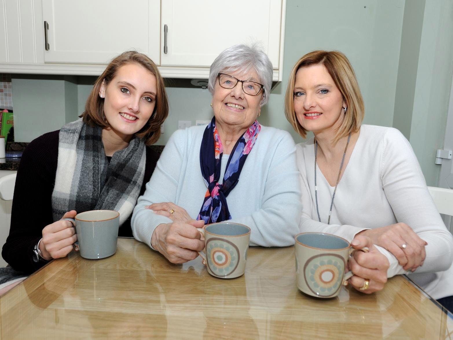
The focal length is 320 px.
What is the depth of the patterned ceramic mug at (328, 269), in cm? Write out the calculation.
Endpoints: (324, 233), (324, 298)
Real size ≈ 11.2 cm
Size in pixels = 298 − 233 = 65 px
Distance = focal length × real size / size in pixels = 320 × 11.2 / 65 = 55.1 cm
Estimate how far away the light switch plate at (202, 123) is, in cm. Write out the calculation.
Endpoints: (195, 122), (210, 122)
Real size ≈ 10.4 cm
Size in pixels = 210 − 195 = 15 px
Distance = focal length × real size / size in pixels = 320 × 10.4 / 15 = 221.9 cm
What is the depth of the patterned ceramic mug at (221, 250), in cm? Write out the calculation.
Endpoints: (224, 222), (224, 278)
Real size ≈ 11.1 cm
Size in pixels = 278 − 222 = 56 px
Distance = focal length × real size / size in pixels = 320 × 11.1 / 56 = 63.4 cm
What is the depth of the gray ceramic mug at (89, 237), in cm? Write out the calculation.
Endpoints: (64, 219), (119, 219)
Real size ≈ 12.3 cm
Size in pixels = 119 − 64 = 55 px
Distance = focal length × real size / size in pixels = 320 × 12.3 / 55 = 71.6 cm
